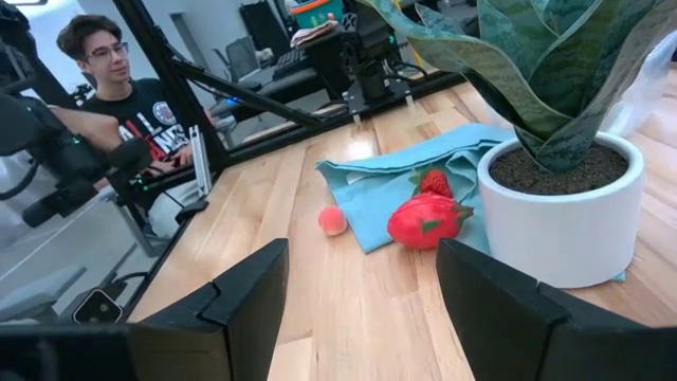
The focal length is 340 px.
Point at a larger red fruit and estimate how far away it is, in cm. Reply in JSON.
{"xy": [428, 218], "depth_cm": 29.3}
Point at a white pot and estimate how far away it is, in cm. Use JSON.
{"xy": [563, 237], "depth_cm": 21.0}
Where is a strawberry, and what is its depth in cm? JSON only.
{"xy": [431, 183], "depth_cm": 37.6}
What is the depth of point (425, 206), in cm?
29.8
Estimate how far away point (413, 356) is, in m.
0.236
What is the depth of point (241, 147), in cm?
78.5
